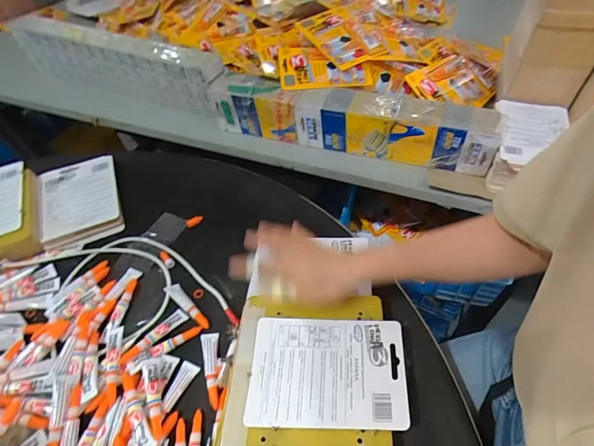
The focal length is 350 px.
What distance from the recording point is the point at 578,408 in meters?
0.20

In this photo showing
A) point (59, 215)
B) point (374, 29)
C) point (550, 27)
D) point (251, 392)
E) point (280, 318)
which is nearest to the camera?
point (251, 392)

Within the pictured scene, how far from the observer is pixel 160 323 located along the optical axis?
0.48 metres

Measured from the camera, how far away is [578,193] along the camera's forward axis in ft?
0.87

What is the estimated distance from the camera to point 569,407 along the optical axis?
209 millimetres

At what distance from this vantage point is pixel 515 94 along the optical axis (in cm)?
59.5

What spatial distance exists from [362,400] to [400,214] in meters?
0.60

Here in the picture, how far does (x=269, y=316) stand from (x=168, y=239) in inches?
9.51

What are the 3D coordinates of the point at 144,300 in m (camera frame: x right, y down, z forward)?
(-0.204, 0.106, 0.509)

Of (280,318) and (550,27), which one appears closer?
(280,318)

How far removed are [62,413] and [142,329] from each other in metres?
0.11

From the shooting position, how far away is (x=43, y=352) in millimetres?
468

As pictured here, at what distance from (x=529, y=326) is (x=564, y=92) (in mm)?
498

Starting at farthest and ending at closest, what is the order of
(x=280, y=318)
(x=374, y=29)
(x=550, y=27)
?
(x=374, y=29) → (x=550, y=27) → (x=280, y=318)

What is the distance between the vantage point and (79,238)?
589 mm

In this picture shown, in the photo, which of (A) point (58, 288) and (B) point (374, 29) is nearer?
(A) point (58, 288)

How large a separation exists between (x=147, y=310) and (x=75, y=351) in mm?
85

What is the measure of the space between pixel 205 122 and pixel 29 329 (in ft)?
1.59

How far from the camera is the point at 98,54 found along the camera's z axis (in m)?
0.81

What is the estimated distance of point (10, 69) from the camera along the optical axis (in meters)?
0.96

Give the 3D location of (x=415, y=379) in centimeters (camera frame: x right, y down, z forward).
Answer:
(13.9, 18.2, 39.9)

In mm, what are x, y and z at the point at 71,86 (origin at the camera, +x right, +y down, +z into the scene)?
(-542, -333, 930)

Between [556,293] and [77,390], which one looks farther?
[77,390]
